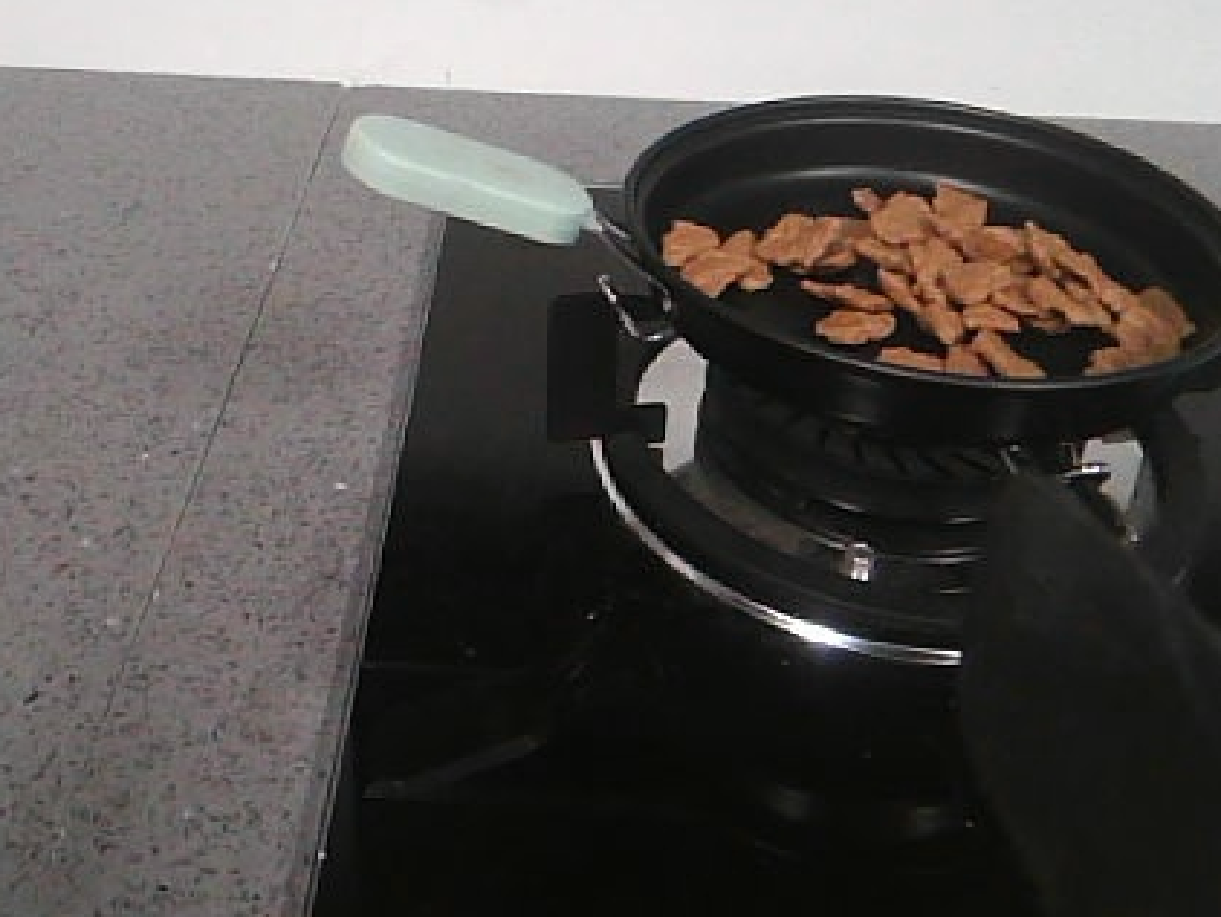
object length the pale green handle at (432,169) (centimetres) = 7
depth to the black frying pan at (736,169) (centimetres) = 45
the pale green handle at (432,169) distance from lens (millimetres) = 346
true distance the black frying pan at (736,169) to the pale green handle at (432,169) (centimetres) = 14
